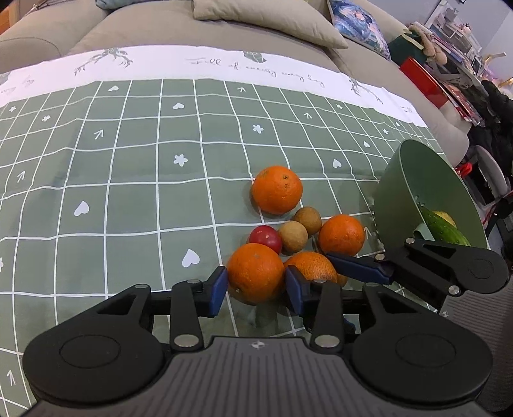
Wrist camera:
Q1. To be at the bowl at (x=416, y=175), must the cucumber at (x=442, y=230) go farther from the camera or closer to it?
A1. farther

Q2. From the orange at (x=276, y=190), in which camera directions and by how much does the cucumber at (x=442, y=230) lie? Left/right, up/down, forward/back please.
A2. right 6 in, down 1 in, back 1 in

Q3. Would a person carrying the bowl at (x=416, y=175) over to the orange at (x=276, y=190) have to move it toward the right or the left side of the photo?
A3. left

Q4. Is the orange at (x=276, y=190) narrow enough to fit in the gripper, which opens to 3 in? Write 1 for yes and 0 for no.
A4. 1

